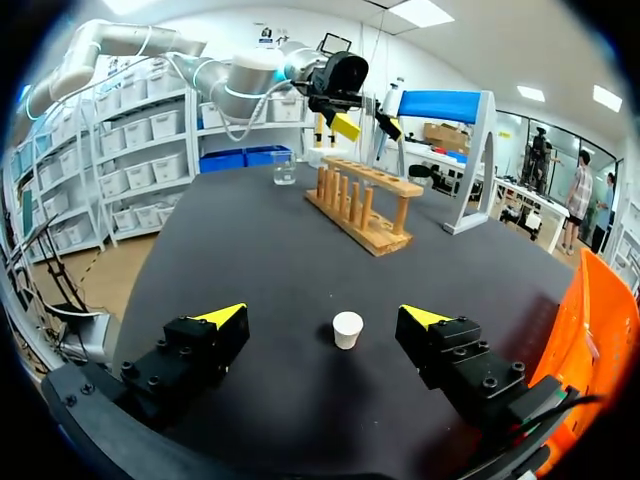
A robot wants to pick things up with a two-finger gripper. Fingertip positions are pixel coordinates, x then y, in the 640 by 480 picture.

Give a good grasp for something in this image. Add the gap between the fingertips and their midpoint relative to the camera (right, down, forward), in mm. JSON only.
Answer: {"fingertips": [[318, 333], [372, 341]], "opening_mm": 43, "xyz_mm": [16, 81, 149]}

